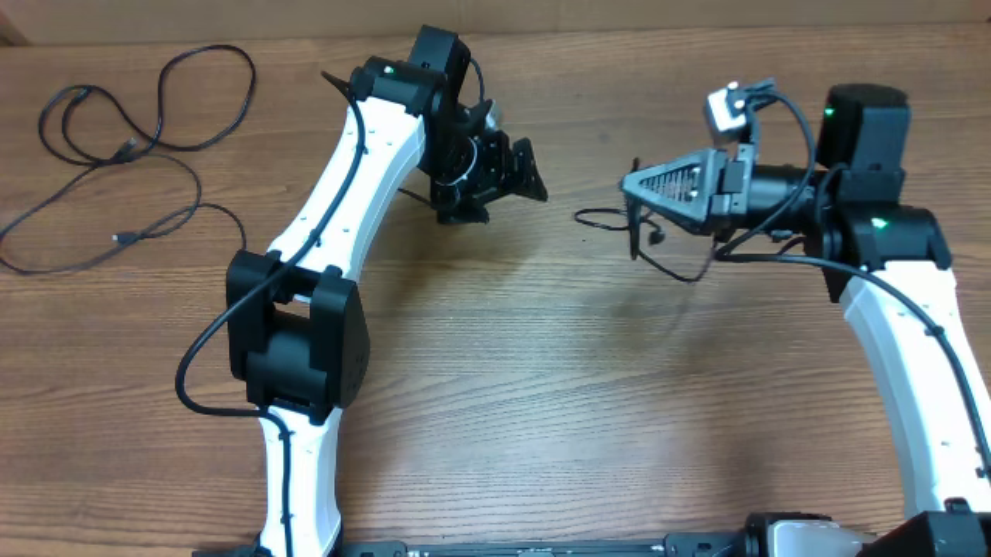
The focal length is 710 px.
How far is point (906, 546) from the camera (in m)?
0.418
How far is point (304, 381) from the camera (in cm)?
53.7
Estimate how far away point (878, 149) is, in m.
0.538
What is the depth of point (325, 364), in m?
0.522
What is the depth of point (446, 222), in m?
0.808
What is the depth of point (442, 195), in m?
0.781
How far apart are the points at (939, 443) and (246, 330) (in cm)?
46.7
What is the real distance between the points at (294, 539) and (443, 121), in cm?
40.7
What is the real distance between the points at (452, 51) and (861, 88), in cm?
37.0
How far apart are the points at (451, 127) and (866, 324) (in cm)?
42.1
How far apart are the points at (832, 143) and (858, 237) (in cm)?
9.4
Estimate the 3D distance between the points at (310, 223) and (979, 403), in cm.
46.5
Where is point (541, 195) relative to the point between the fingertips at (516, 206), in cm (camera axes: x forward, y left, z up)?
-4.8, -2.7, 0.7
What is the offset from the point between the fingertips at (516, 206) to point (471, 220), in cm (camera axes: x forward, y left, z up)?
-1.1, 5.3, -1.8
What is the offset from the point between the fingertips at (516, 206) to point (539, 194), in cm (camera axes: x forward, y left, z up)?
-5.2, -2.5, 0.9
